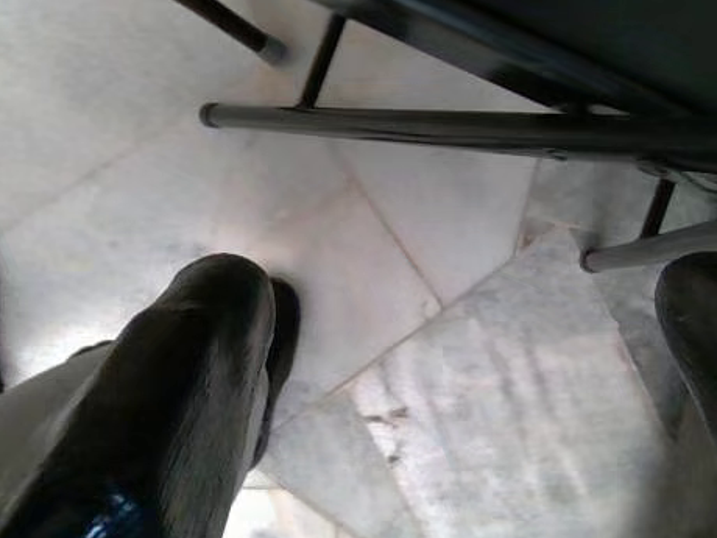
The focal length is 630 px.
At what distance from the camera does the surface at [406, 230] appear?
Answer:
Approx. 65.0 cm.
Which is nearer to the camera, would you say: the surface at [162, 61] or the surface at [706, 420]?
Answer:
The surface at [706, 420].
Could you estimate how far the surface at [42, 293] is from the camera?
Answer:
Approx. 62.8 cm.
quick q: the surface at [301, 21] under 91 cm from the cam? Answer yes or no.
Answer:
Yes.
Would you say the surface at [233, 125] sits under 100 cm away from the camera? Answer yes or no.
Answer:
Yes.
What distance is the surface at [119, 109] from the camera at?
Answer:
Approx. 61.8 cm.
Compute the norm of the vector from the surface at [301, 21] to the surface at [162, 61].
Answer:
Approx. 14.1 cm.
